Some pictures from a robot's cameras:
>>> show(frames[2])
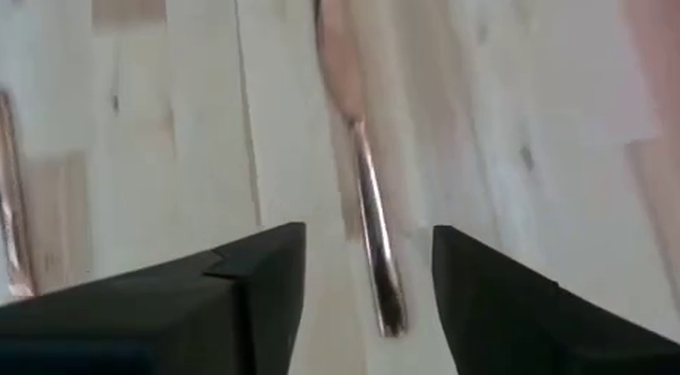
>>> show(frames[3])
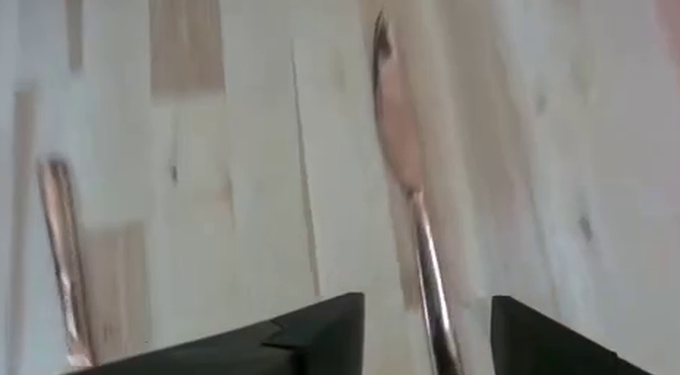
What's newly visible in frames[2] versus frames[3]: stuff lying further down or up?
down
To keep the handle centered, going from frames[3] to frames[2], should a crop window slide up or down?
up
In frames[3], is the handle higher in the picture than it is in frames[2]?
no
